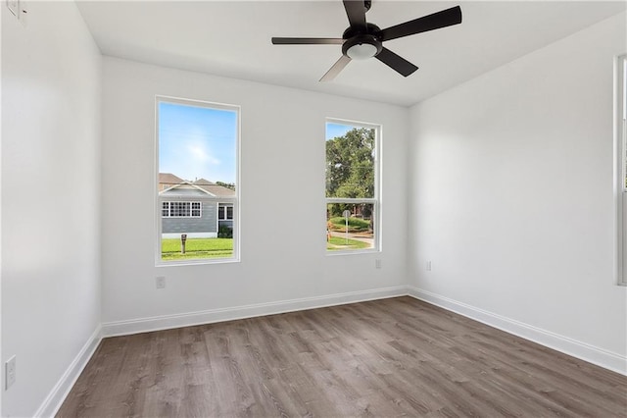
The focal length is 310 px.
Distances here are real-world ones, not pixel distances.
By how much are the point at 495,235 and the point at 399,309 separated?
1450mm

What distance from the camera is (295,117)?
3.92 metres

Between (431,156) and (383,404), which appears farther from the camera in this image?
(431,156)

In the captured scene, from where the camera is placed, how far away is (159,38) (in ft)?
9.04

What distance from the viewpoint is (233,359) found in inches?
103

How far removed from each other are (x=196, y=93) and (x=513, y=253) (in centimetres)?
380

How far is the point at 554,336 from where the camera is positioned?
2.83 metres

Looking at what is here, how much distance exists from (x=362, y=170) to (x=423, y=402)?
10.0 feet

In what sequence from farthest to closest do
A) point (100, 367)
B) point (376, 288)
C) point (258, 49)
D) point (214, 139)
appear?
1. point (376, 288)
2. point (214, 139)
3. point (258, 49)
4. point (100, 367)

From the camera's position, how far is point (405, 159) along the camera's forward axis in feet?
15.4

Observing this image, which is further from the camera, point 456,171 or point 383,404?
point 456,171

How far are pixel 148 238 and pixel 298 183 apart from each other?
1.80 meters

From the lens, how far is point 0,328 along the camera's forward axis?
54.4 inches

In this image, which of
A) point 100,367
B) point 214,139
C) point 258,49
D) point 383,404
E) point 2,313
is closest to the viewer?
point 2,313

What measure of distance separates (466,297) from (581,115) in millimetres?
2189

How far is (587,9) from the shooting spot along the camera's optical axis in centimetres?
236

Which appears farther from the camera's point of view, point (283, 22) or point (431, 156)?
point (431, 156)

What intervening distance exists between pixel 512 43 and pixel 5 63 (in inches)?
143

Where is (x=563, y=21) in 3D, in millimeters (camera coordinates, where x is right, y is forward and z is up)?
(2019, 2506, 1513)

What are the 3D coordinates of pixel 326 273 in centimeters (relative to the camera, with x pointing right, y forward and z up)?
(18, 412, -85)

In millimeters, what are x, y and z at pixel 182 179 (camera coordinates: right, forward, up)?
(-1470, 3492, 336)

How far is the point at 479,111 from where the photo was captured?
358cm

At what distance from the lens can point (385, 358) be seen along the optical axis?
8.71 ft
